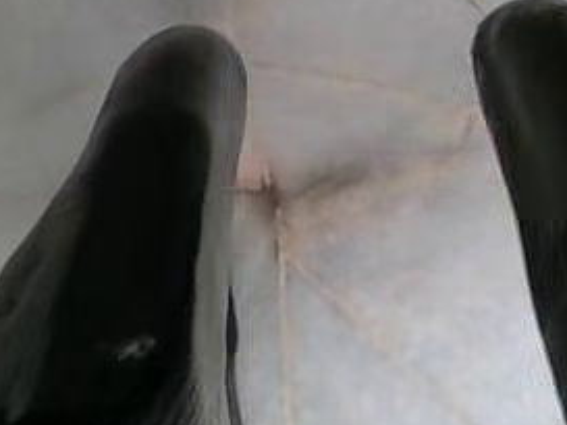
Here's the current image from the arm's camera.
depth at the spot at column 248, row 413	636 mm
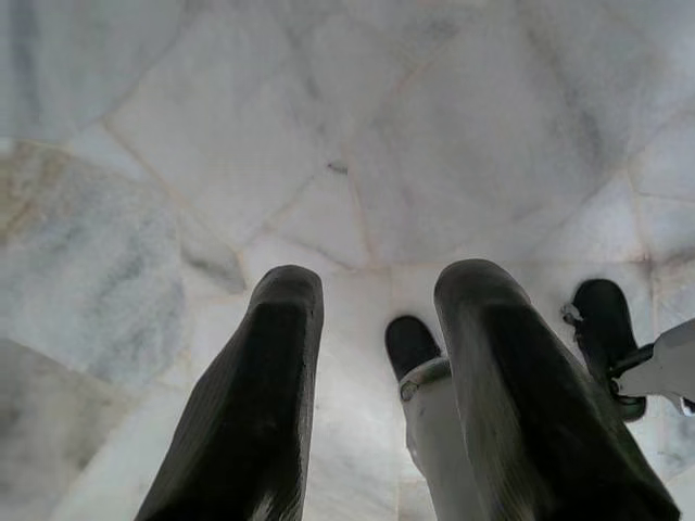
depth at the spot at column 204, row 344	663 mm
